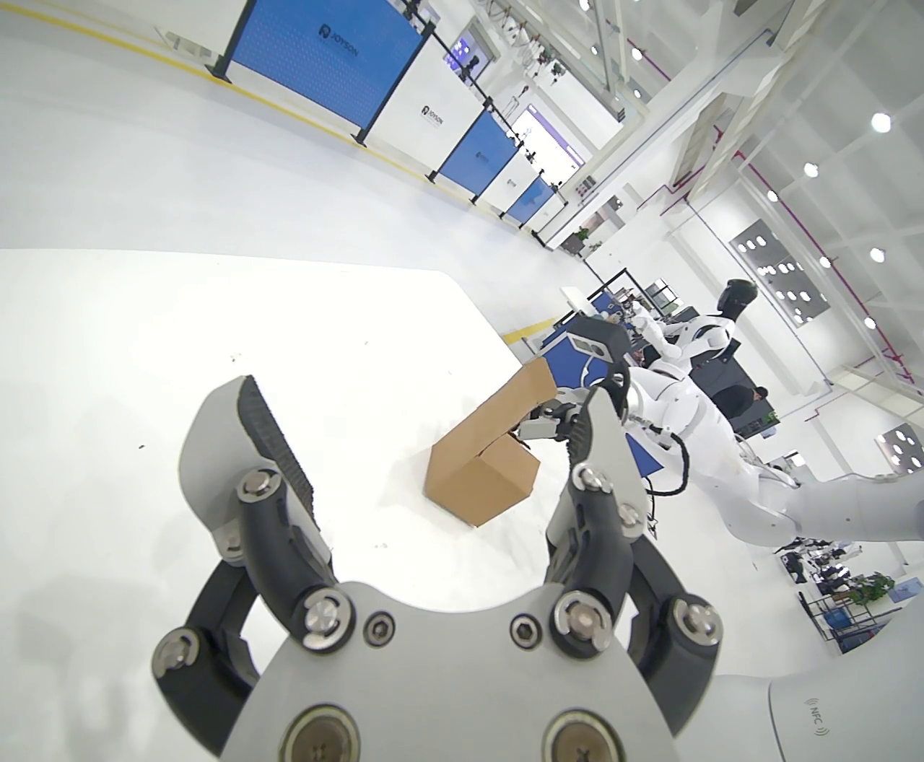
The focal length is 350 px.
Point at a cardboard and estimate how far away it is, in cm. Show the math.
Pixel: (479, 472)
Edge pixels: (472, 413), (533, 483)
Size in pixels = sqrt((533 - 472)**2 + (483 - 413)**2) = 93 px
Actual size ~ 10.1 cm
Distance from the camera = focal length * actual size / size in pixels = 350 * 10.1 / 93 = 38.0 cm
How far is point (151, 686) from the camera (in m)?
0.17
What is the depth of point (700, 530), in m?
3.81
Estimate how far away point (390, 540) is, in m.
0.32
